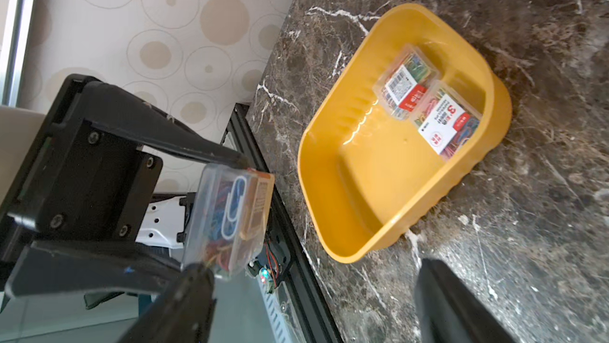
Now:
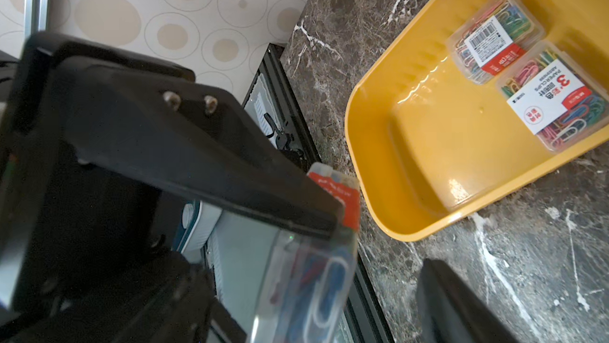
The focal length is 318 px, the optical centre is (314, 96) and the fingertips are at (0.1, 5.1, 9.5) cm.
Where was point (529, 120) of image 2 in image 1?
[434, 144]
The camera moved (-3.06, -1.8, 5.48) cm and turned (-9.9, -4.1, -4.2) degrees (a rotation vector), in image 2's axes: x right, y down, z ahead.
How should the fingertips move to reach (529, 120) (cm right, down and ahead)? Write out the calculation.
Match in image 1: (434, 144)
Lens distortion: small
Corrected for the turn = (434, 144) rotated by (9.9, 4.1, 4.2) degrees = (457, 99)
Shift in x = 457 - 529 = -72 px
Pixels from centre = 457 - 314 = 143 px
Depth = (focal length * move right - pixels from centre * move ahead) / shift = (318 * (-3.06) - 143 * 5.48) / (-72) = (-973.08 - 783.64) / (-72) = -1756.72 / (-72) = 24.4 cm
Right of the camera ≈ 16.6 cm
Down from the camera ≈ 1.7 cm
Offset = (right, down, depth) - fingertips = (16.6, 1.7, 24.4) - (0.1, 5.1, 9.5) = (16.5, -3.4, 14.9) cm
Between the fingers? no
